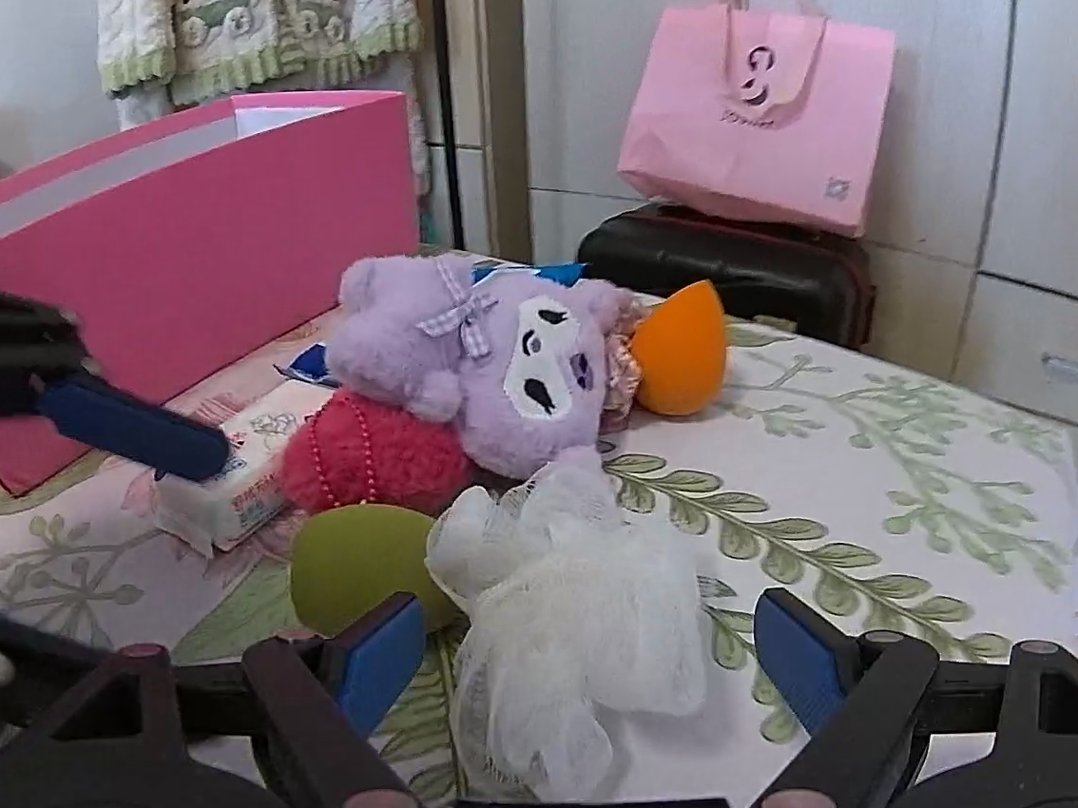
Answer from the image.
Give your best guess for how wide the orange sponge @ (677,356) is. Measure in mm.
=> 38 mm
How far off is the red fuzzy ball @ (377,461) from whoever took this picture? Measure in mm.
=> 217 mm
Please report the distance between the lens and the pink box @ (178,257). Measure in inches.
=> 11.2 in
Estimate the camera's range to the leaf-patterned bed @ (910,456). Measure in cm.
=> 26.3 cm
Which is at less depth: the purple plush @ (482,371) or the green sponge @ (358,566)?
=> the green sponge
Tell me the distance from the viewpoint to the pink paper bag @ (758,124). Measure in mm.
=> 758 mm
